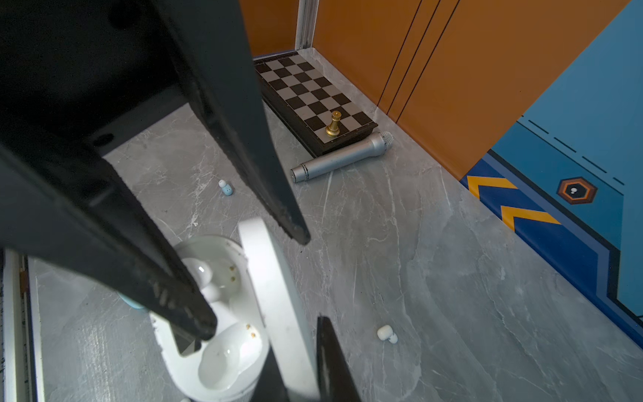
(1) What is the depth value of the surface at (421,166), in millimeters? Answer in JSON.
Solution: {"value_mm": 561}
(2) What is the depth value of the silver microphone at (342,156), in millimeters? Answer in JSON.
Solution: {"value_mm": 486}
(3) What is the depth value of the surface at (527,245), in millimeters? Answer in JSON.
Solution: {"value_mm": 502}
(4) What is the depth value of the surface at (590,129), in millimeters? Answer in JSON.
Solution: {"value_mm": 396}
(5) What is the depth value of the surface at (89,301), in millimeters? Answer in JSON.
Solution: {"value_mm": 304}
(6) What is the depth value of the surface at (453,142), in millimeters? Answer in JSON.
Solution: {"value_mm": 564}
